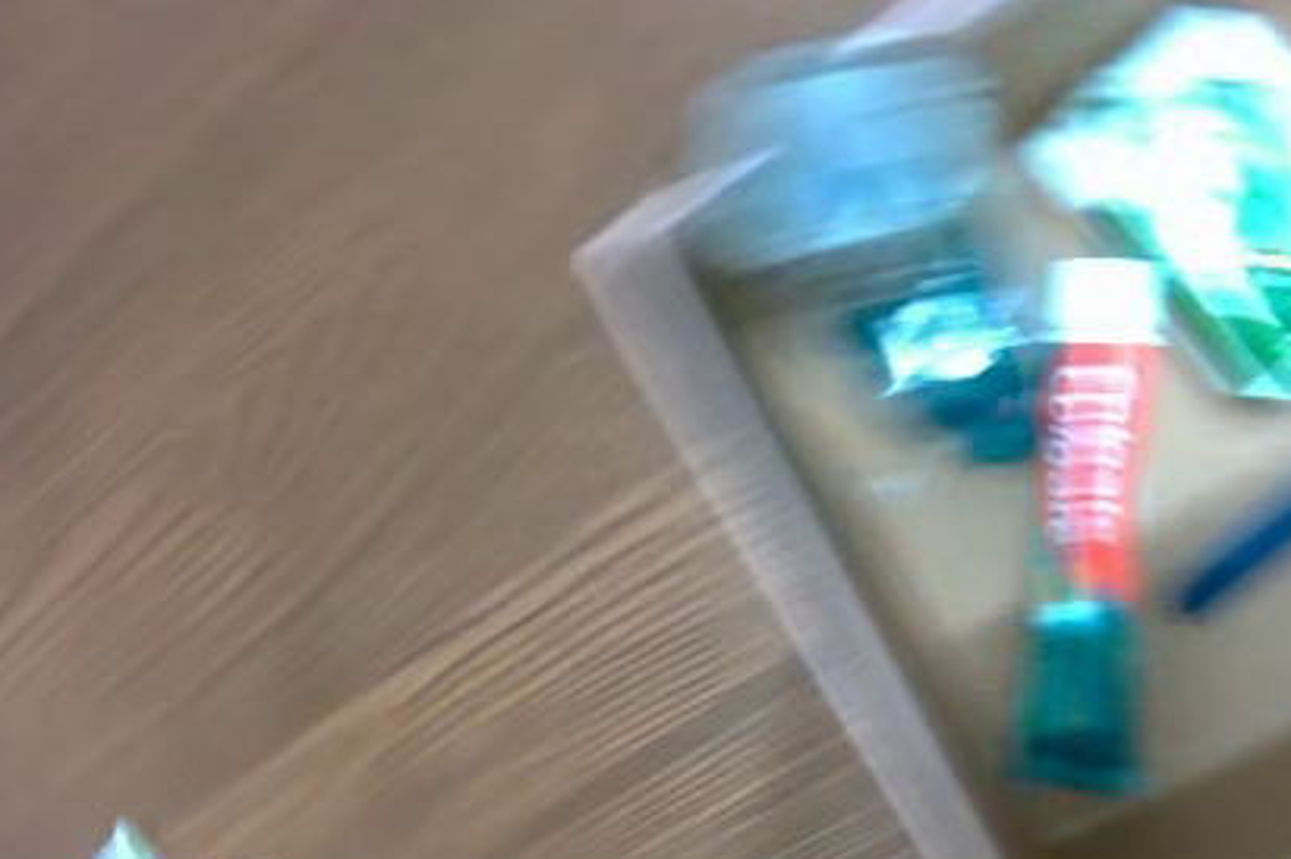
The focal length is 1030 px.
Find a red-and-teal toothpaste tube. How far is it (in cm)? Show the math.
Location: (1103, 300)
Endpoints: (1079, 787), (1103, 259)
Apparent span = sqrt((1103 - 1079)^2 + (787 - 259)^2) = 529 px
Physical span ≈ 15.0 cm
Depth = focal length * physical span / apparent span = 1030 * 15.0 / 529 = 29.2 cm
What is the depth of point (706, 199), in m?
0.22
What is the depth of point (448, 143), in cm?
34.6
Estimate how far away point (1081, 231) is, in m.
0.29
